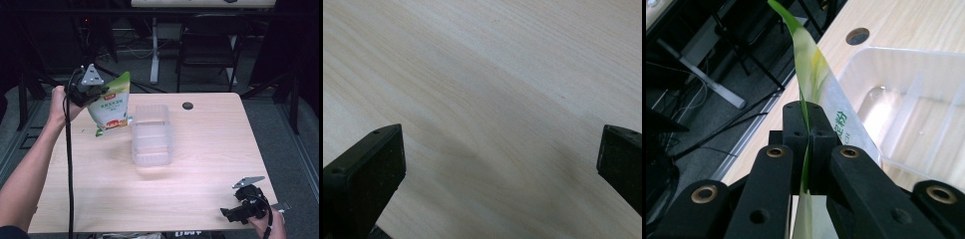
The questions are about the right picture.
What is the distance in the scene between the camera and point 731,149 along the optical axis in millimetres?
1359

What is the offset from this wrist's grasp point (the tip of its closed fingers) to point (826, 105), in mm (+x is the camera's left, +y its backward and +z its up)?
(-15, -36, 12)

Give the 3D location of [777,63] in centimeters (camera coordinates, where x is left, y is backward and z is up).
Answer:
(20.8, -155.2, 40.7)

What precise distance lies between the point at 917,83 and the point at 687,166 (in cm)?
154.9

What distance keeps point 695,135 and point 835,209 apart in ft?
5.616

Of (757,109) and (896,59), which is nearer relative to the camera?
(896,59)

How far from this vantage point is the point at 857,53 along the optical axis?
0.341 m

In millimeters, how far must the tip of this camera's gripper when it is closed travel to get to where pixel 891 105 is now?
301

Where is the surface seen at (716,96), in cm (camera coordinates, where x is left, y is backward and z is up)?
(71.5, -167.2, 18.8)

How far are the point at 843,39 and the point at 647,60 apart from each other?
5.311 feet

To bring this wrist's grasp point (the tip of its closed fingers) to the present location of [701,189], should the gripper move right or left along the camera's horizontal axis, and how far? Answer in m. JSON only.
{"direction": "left", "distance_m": 0.029}

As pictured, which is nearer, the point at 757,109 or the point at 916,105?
the point at 916,105

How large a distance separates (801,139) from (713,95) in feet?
5.853

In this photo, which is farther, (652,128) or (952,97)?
(652,128)

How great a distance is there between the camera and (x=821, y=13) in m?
1.602

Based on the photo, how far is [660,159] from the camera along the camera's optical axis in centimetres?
147.0

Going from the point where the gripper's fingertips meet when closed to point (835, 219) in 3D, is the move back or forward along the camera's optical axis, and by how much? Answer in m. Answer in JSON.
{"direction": "back", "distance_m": 0.035}

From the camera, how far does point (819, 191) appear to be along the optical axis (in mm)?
89

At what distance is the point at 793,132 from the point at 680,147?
1775 mm

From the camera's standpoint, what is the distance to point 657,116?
1258 mm

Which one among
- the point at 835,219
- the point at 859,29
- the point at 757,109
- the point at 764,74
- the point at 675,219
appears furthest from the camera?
the point at 764,74

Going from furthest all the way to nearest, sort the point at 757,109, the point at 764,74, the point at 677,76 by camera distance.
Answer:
the point at 677,76 > the point at 764,74 > the point at 757,109

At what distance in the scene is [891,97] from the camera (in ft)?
1.250

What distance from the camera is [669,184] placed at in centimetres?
143.0

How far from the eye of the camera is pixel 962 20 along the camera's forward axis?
1.306ft

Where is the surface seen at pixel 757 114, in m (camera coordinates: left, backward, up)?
(0.319, -1.399, 0.029)

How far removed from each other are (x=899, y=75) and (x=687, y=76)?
203.8 centimetres
